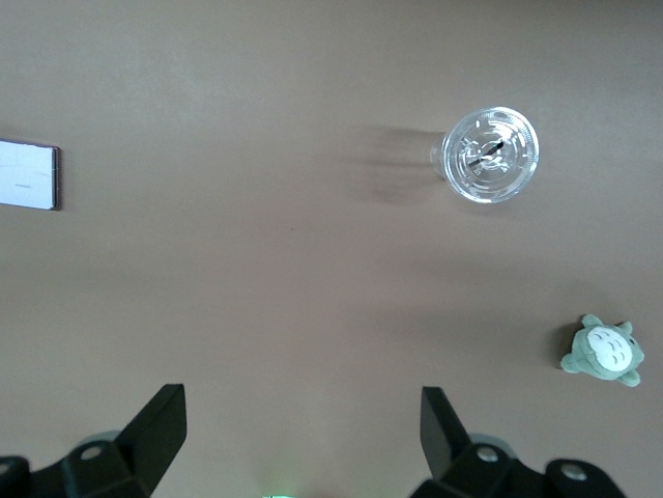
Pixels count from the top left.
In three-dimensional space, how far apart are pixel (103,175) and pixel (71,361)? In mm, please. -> 299
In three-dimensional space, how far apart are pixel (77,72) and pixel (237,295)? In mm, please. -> 367
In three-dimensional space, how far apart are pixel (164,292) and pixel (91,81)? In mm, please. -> 302
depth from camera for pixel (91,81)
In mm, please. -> 527
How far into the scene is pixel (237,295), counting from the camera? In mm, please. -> 597
